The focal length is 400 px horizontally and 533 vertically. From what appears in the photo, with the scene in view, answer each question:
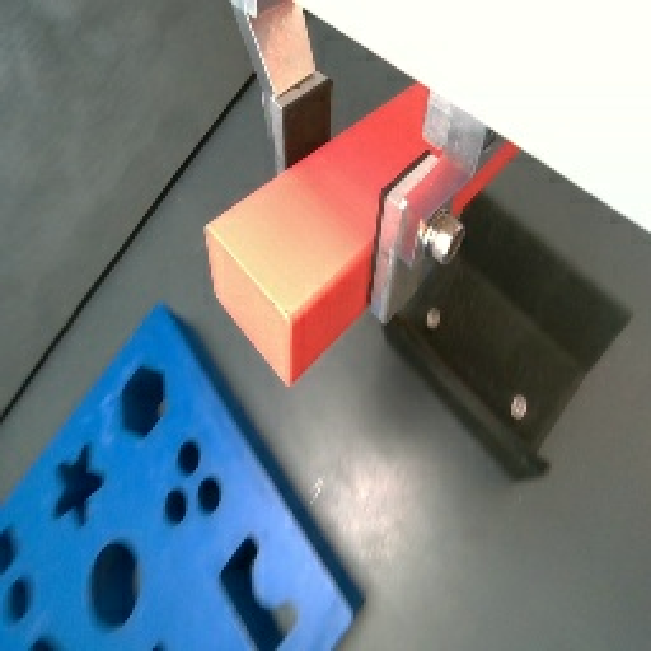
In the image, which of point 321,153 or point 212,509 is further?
point 212,509

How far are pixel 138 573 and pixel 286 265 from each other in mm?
298

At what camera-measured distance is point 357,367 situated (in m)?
0.322

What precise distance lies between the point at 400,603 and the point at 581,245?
0.240m

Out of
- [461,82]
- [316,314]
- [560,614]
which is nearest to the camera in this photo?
[461,82]

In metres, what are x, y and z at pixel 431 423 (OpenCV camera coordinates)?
(0.085, 0.054, 0.299)

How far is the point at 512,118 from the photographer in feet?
0.229

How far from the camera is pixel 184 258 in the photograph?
0.390m

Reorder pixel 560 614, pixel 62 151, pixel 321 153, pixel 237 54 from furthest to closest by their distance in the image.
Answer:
pixel 237 54
pixel 62 151
pixel 560 614
pixel 321 153

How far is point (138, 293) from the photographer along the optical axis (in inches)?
15.49

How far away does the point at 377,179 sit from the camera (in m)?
0.140

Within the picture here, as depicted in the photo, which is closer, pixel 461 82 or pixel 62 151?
pixel 461 82

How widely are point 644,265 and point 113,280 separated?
463 millimetres

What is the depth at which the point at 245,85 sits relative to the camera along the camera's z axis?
0.422m

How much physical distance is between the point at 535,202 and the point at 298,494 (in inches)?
10.10

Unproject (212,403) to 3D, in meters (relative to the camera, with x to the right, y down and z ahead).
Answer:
(-0.077, 0.041, 0.291)

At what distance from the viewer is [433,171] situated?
0.114m

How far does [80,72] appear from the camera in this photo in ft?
1.180

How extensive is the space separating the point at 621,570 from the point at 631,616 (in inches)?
0.75

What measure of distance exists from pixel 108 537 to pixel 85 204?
23.8 centimetres

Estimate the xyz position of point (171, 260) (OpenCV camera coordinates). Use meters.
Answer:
(-0.144, -0.050, 0.393)

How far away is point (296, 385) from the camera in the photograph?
331mm
